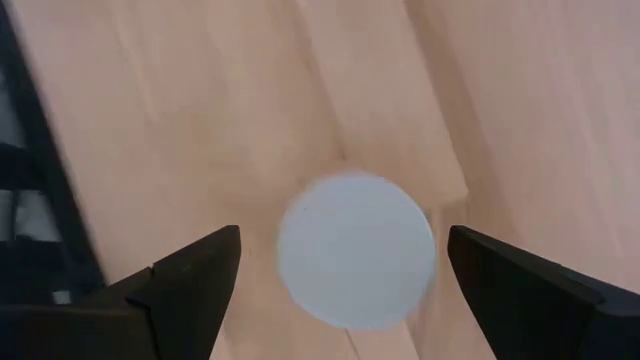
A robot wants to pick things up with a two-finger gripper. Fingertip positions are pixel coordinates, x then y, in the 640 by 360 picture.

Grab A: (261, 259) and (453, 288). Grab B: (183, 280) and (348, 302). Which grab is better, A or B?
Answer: A

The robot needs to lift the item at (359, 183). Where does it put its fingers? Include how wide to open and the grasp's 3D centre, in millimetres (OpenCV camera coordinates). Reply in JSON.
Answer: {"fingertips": [[271, 220], [453, 241]], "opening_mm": 65, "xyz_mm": [15, 18, 117]}

